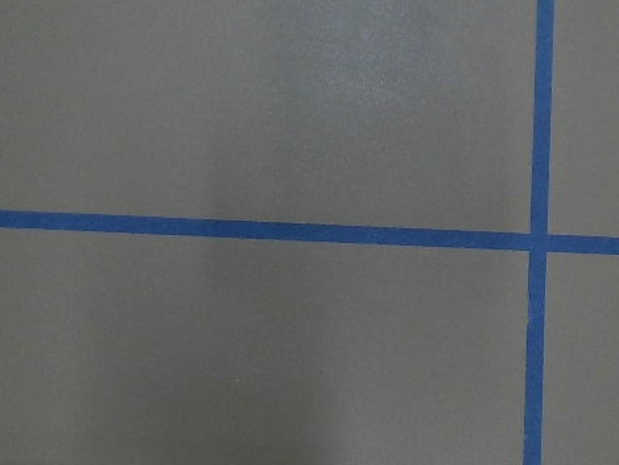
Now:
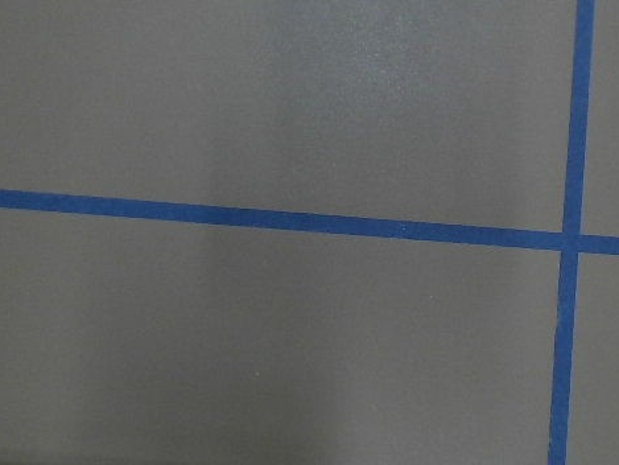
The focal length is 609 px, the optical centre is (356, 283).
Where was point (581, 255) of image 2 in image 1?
[549, 255]
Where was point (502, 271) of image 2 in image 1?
[473, 273]
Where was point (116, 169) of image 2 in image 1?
[95, 186]
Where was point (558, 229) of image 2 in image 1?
[527, 229]
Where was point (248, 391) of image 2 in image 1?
[229, 398]
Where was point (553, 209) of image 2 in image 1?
[521, 211]
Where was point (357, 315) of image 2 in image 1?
[332, 320]
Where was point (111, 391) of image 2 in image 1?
[95, 402]
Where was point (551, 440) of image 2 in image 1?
[526, 436]
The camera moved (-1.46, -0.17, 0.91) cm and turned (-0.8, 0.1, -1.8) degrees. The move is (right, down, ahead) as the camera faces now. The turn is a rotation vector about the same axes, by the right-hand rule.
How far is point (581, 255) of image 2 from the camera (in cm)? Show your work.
In image 1: (549, 255)
Lens distortion: small
Without the rotation = (549, 255) rotated by (0.8, -0.1, 1.8) degrees = (549, 253)
Shift in x = 549 - 581 = -32 px
Pixels from centre = 549 - 356 = 193 px
Depth = (focal length * move right - pixels from centre * move ahead) / shift = (609 * (-1.46) - 193 * 0.91) / (-32) = (-889.14 - 175.63) / (-32) = -1064.77 / (-32) = 33.3 cm
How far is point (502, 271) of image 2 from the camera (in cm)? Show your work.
In image 1: (473, 273)
Lens distortion: small
Without the rotation = (473, 273) rotated by (0.8, -0.1, 1.8) degrees = (472, 268)
Shift in x = 472 - 502 = -30 px
Pixels from centre = 472 - 356 = 116 px
Depth = (focal length * move right - pixels from centre * move ahead) / shift = (609 * (-1.46) - 116 * 0.91) / (-30) = (-889.14 - 105.56) / (-30) = -994.7 / (-30) = 33.2 cm
